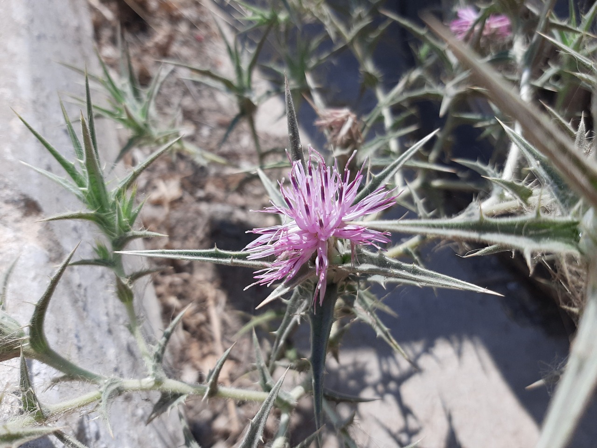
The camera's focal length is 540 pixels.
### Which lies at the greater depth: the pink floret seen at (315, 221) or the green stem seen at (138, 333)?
the green stem

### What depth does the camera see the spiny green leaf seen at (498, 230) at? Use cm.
about 8.2 cm

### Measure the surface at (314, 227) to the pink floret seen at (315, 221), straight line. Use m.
about 0.001 m

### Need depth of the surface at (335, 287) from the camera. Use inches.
about 4.1 in

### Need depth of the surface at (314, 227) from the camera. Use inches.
about 4.0 in

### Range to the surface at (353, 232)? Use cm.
about 10.0 cm

